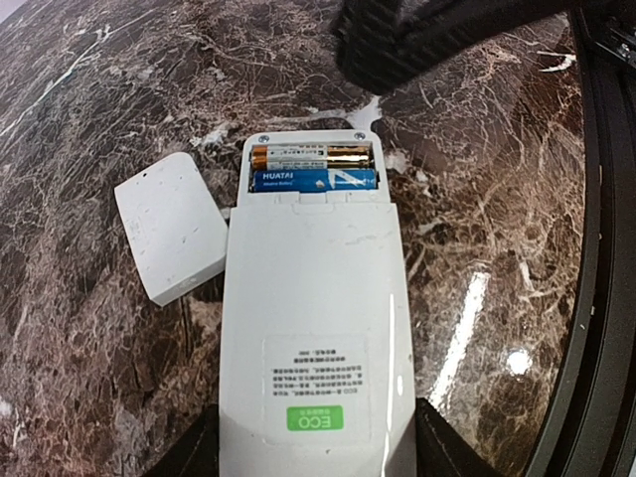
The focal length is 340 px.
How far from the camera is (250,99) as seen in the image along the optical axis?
0.503 ft

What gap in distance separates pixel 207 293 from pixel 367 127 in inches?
3.74

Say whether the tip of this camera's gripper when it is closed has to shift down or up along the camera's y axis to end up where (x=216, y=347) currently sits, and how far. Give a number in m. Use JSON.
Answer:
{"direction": "up", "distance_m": 0.018}

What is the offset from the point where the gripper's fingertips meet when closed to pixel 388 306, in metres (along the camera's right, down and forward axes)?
(0.020, -0.035, 0.002)

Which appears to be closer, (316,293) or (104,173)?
(316,293)

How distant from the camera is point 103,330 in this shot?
0.111 metres

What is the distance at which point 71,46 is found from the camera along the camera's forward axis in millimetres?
205

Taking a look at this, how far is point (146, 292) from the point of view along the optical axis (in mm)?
117

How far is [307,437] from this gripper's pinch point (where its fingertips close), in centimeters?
1.4

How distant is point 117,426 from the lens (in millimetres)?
97

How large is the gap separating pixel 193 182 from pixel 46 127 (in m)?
0.138

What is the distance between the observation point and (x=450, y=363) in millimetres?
101

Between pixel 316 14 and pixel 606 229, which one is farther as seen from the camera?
pixel 316 14

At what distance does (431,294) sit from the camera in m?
0.111

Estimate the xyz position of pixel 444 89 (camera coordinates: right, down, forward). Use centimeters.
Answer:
(6.8, -7.5, 15.1)

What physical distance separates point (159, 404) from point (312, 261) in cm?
7.3

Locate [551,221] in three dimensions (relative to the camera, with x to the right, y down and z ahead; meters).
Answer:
(0.102, -0.008, 0.119)

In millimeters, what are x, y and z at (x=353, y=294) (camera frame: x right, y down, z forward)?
(12, 16, 96)

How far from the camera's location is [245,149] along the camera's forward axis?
4.88 inches

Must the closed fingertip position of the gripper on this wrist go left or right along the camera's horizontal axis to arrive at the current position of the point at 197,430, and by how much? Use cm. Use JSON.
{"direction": "left", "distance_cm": 3.2}

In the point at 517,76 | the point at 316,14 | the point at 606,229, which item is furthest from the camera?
the point at 316,14

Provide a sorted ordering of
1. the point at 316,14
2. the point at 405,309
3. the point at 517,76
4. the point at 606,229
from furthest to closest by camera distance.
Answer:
the point at 316,14 > the point at 517,76 > the point at 606,229 > the point at 405,309

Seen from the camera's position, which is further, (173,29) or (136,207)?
(173,29)

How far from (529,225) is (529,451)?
0.087 meters

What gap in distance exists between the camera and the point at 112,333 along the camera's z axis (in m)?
0.111

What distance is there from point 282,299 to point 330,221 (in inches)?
1.13
